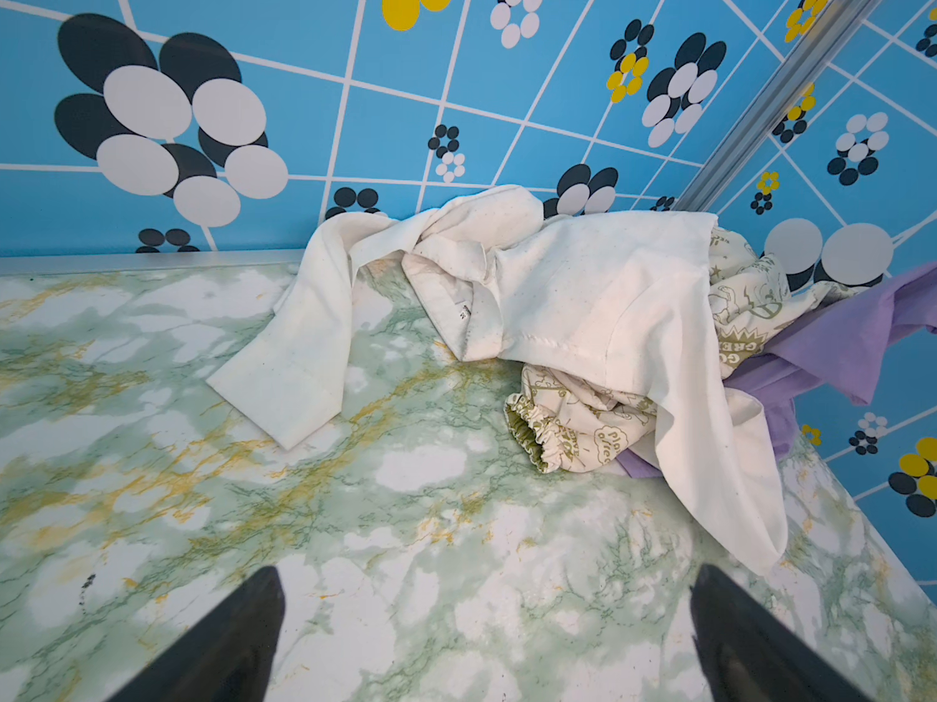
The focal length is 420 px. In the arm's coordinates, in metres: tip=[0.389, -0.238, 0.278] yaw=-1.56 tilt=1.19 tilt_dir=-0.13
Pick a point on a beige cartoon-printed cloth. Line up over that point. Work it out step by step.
Beige cartoon-printed cloth: at (573, 422)
Where the gripper would land: (347, 681)
Gap right in the image ≈ 0.179 m
Gap up in the image ≈ 0.197 m
Image right, in the arm's axes = (cos(yaw), sin(yaw)) = (cos(-1.56), sin(-1.56)) = (0.011, -1.000)
Image up, in the arm's axes = (-sin(yaw), cos(yaw)) = (1.000, 0.011)
Move = gap right · image right + gap up · image up = 0.179 · (0.011, -1.000) + 0.197 · (1.000, 0.011) = (0.199, -0.177) m
Goal = tip + move = (0.389, -0.238) + (0.199, -0.177) = (0.588, -0.415) m
Distance to move = √(0.199² + (-0.177)²) = 0.266 m
Lined up before moving (within 0.02 m)? 0.266 ≥ 0.02, so no
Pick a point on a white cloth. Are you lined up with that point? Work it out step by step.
White cloth: at (581, 297)
Where the gripper would land: (347, 681)
Gap right in the image ≈ 0.171 m
Gap up in the image ≈ 0.303 m
Image right, in the arm's axes = (cos(yaw), sin(yaw)) = (cos(-1.56), sin(-1.56)) = (0.011, -1.000)
Image up, in the arm's axes = (-sin(yaw), cos(yaw)) = (1.000, 0.011)
Move = gap right · image right + gap up · image up = 0.171 · (0.011, -1.000) + 0.303 · (1.000, 0.011) = (0.305, -0.168) m
Goal = tip + move = (0.389, -0.238) + (0.305, -0.168) = (0.694, -0.406) m
Distance to move = √(0.305² + (-0.168)²) = 0.348 m
Lined up (within 0.02 m)? 0.348 ≥ 0.02, so no
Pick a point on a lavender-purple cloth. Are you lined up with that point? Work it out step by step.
Lavender-purple cloth: at (831, 346)
Where the gripper would land: (347, 681)
Gap right in the image ≈ 0.305 m
Gap up in the image ≈ 0.186 m
Image right, in the arm's axes = (cos(yaw), sin(yaw)) = (cos(-1.56), sin(-1.56)) = (0.011, -1.000)
Image up, in the arm's axes = (-sin(yaw), cos(yaw)) = (1.000, 0.011)
Move = gap right · image right + gap up · image up = 0.305 · (0.011, -1.000) + 0.186 · (1.000, 0.011) = (0.189, -0.303) m
Goal = tip + move = (0.389, -0.238) + (0.189, -0.303) = (0.578, -0.541) m
Distance to move = √(0.189² + (-0.303)²) = 0.357 m
Lined up (within 0.02 m)? 0.357 ≥ 0.02, so no
